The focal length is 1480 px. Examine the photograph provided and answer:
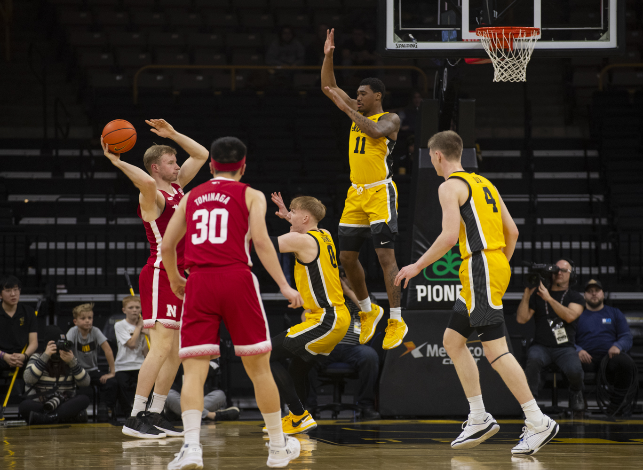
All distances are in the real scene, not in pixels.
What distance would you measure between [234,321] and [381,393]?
8.79m

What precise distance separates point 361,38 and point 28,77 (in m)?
7.40

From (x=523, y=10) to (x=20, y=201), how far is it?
1288cm

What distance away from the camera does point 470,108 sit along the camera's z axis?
58.9 ft

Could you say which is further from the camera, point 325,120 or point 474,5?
point 325,120

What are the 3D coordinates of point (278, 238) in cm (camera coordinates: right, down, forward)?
(-37, 3, 1287)

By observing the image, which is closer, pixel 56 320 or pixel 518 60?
pixel 518 60

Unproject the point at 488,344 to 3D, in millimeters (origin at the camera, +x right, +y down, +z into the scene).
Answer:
(1305, 858, 11547)

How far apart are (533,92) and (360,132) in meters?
19.2

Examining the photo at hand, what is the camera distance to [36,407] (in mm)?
17203

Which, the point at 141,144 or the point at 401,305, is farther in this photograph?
the point at 141,144

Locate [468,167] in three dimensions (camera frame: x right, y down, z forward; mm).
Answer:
(1767, -810, 17734)

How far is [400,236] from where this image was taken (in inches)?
957

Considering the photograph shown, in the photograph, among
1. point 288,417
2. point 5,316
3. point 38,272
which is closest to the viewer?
point 288,417

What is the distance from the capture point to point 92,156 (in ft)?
91.8

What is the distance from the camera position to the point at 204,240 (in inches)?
366

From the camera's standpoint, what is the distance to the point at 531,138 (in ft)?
95.7

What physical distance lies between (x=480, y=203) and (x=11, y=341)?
8.95 metres

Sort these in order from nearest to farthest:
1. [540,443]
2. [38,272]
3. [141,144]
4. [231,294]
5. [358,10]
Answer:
[231,294] → [540,443] → [38,272] → [141,144] → [358,10]

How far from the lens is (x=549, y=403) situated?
20.7 m

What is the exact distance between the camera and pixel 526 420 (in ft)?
37.4

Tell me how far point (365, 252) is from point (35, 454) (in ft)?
42.0

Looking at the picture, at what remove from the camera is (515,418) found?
18.0 meters
